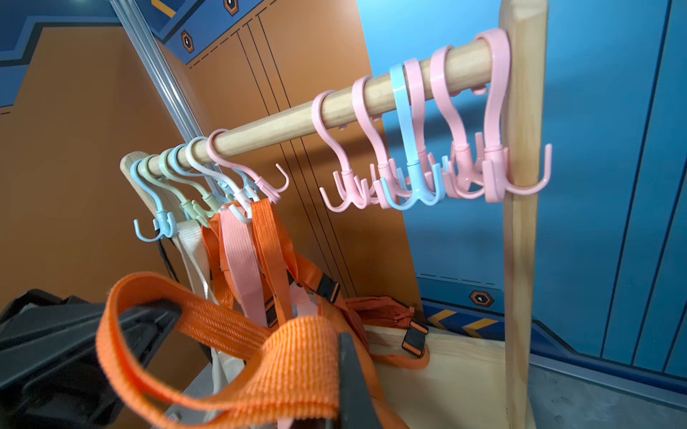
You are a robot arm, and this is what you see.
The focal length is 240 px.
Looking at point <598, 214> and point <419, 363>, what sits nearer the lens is point <598, 214>.
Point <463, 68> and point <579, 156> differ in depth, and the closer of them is point <463, 68>.
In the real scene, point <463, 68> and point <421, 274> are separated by 485 millimetres, point to point.
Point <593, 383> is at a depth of 436 millimetres.
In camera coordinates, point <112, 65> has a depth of 613 millimetres.
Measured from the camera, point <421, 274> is 574 millimetres away.
